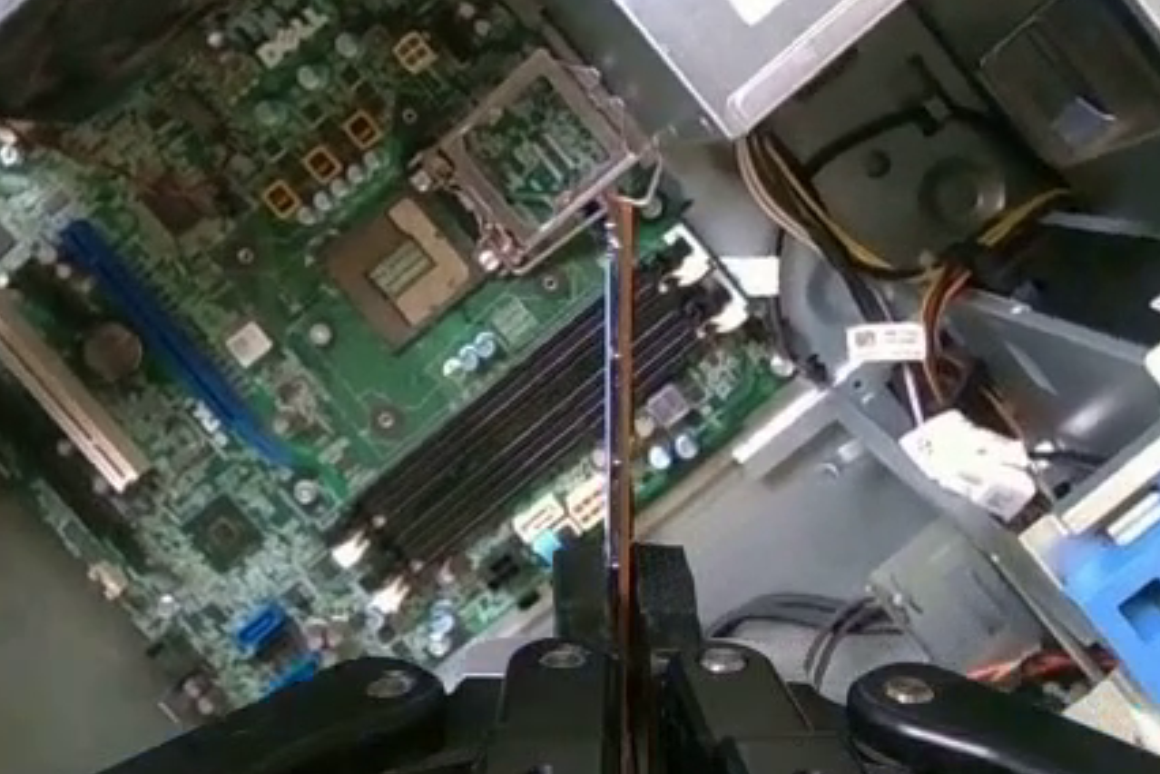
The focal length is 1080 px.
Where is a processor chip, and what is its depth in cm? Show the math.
Location: (401, 265)
Opposite edges: (365, 221), (442, 313)
Size in the image = √((442 − 365)² + (313 − 221)²) = 120 px
Actual size ≈ 4.1 cm
Depth = focal length × actual size / size in the image = 1080 × 4.1 / 120 = 36.9 cm
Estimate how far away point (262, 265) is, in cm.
37.3
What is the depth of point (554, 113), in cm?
36.6
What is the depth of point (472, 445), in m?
0.373
